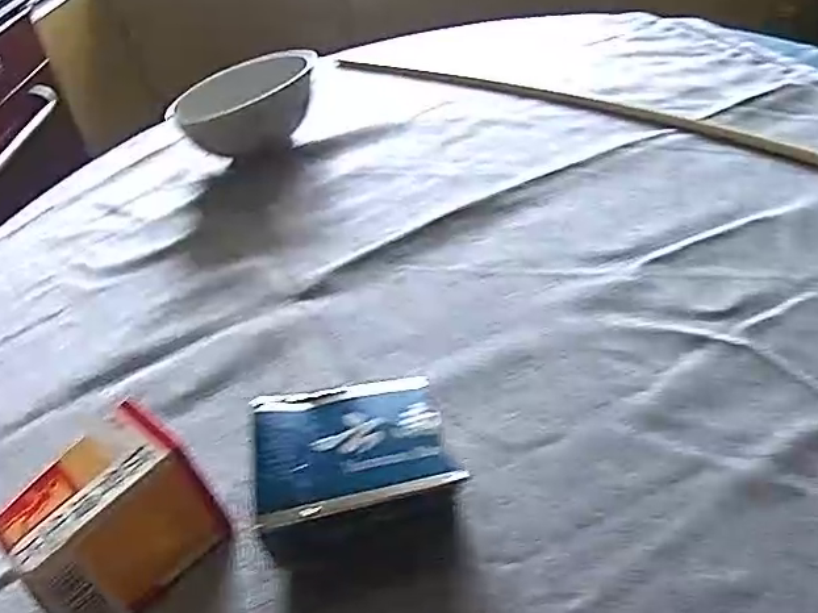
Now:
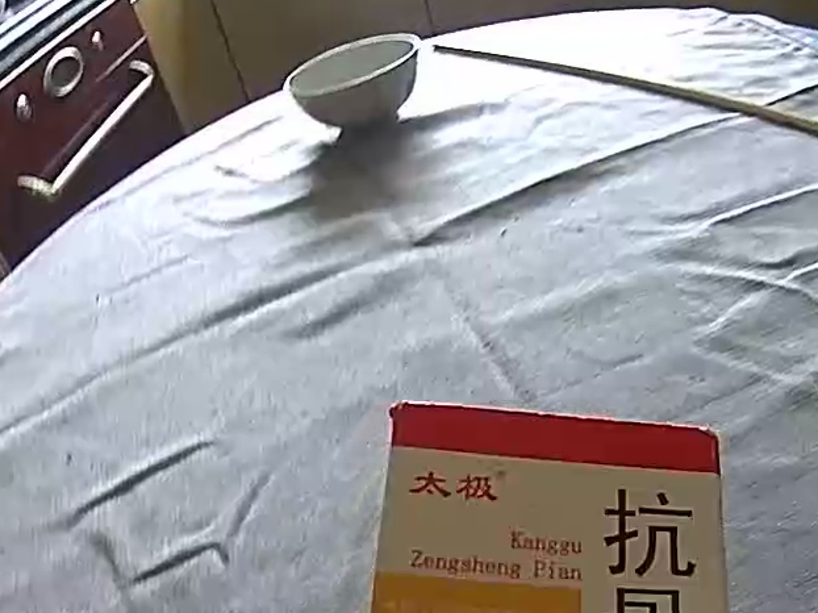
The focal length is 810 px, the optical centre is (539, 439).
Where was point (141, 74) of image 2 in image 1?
[42, 100]
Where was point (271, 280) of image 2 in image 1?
[144, 342]
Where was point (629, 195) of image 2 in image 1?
[543, 231]
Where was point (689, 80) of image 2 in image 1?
[613, 93]
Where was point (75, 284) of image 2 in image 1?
out of view
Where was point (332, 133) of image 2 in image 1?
[221, 164]
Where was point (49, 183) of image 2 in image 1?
out of view
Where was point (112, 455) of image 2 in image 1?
out of view
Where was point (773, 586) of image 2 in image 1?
out of view
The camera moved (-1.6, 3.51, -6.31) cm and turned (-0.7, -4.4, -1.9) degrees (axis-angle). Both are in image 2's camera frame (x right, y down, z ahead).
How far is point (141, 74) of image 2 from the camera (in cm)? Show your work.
In image 1: (42, 100)
Lens distortion: too large to triangulate
Depth by eye ≈ 106.2 cm
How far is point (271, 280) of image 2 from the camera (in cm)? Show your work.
In image 1: (144, 342)
Lens distortion: too large to triangulate
Depth by eye ≈ 48.9 cm
